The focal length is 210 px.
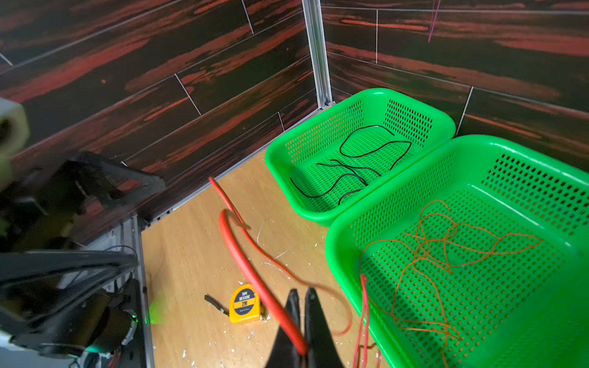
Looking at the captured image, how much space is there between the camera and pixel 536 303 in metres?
0.287

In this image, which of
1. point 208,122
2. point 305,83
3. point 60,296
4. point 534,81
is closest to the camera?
point 60,296

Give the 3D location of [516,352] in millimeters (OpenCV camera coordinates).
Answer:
(273, 203, 260)

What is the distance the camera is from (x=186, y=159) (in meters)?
0.633

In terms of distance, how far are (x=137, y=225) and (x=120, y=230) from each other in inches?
2.09

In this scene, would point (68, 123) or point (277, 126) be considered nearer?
point (68, 123)

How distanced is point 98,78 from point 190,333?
0.529m

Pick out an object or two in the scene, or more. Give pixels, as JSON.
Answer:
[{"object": "red cable", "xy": [252, 268]}, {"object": "orange cable", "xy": [424, 245]}]

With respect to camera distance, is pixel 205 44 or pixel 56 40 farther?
pixel 205 44

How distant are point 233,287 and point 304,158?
0.338 m

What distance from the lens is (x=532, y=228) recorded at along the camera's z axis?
1.137 feet

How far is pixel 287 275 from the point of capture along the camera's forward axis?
40.5 cm

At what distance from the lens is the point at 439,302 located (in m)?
0.316

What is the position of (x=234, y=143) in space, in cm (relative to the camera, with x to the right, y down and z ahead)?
(-22.4, -12.1, 69.9)

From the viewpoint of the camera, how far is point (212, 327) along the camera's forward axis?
380 millimetres

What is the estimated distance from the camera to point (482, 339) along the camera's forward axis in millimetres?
282

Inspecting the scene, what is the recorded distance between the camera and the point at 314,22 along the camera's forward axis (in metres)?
0.624

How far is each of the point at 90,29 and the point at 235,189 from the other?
42.1 centimetres
